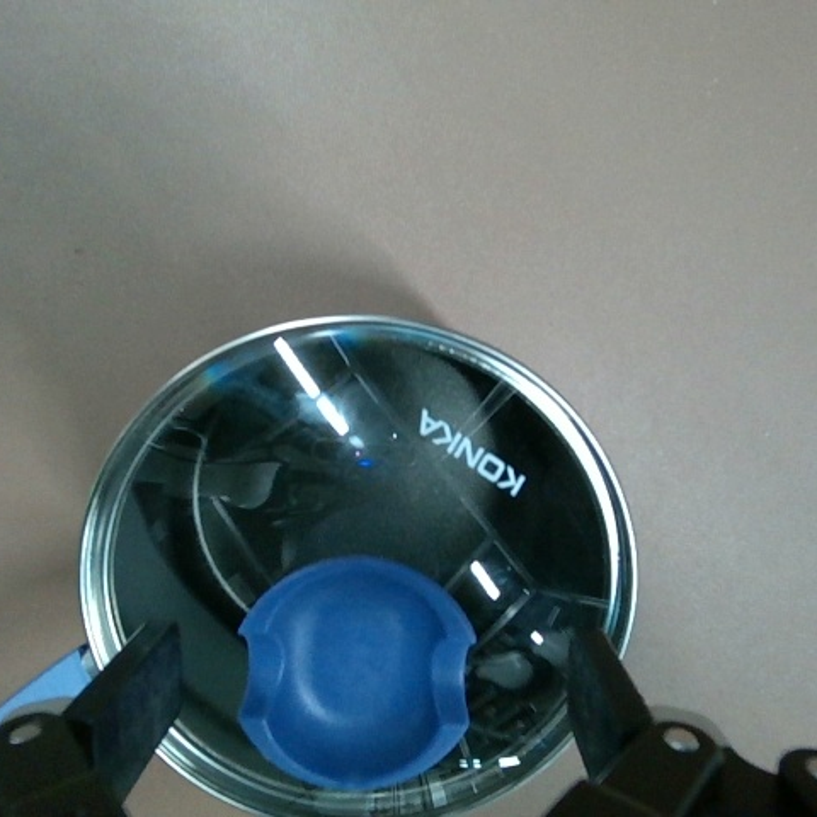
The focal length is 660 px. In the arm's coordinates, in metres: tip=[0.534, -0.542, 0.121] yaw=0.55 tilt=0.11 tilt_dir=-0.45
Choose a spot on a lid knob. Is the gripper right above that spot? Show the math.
Lid knob: pixel (356, 668)
Where the gripper would land: (375, 665)
Error right in the picture ≈ -0.005 m
Error up in the picture ≈ 0.002 m
Picture right, in the arm's axes = (cos(yaw), sin(yaw)) = (cos(0.55), sin(0.55)) = (0.853, 0.523)
Picture up, in the arm's axes = (-sin(yaw), cos(yaw)) = (-0.523, 0.853)
Move = error right * picture right + error up * picture up = -0.005 * (0.853, 0.523) + 0.002 * (-0.523, 0.853) = (-0.005, -0.001) m
Goal = tip + move = (0.534, -0.542) + (-0.005, -0.001) = (0.529, -0.543) m
Length of the move = sqrt((-0.005)^2 + (-0.001)^2) = 0.005 m
Lined up (within 0.02 m)? 0.005 < 0.02, so yes
